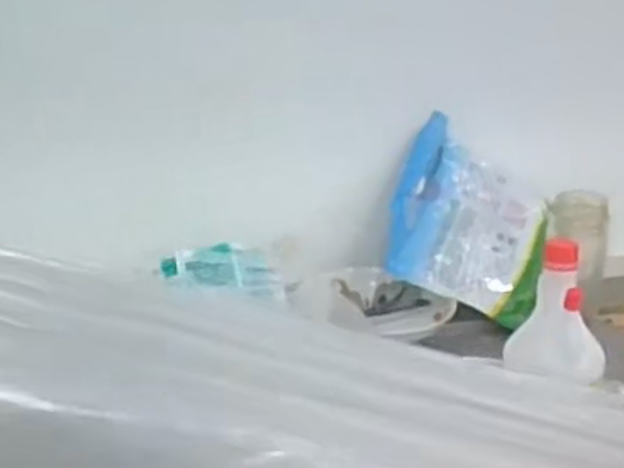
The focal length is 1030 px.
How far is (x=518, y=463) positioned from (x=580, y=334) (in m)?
0.549

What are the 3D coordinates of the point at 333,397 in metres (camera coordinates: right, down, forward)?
(0.007, 0.052, 0.325)

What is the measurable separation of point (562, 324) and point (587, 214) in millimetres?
359

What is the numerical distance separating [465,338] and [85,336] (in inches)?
38.98

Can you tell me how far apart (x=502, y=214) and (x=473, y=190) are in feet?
0.161

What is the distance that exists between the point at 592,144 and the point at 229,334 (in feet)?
5.690

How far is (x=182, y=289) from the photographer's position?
3.645 ft

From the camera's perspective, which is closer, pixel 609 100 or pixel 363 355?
pixel 363 355

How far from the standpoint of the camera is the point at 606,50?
73.91 inches

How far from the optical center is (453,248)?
1.255m

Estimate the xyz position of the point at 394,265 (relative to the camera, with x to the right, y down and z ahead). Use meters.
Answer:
(0.102, 0.039, 1.269)

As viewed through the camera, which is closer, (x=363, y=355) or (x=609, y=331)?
(x=363, y=355)

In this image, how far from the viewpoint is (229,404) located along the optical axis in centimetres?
31.7

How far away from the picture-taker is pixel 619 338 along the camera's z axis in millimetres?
1239

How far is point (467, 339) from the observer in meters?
1.261

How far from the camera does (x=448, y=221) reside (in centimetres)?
125.9

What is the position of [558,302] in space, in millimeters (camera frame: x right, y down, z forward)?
(210, 59, 863)

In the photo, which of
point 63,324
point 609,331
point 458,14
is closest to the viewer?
point 63,324

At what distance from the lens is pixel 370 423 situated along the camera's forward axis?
0.327 meters

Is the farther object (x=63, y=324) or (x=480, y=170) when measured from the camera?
(x=480, y=170)

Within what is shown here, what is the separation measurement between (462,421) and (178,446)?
3.57 inches

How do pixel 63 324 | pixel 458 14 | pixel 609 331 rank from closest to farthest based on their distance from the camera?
pixel 63 324, pixel 609 331, pixel 458 14

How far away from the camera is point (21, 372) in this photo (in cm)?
30.8
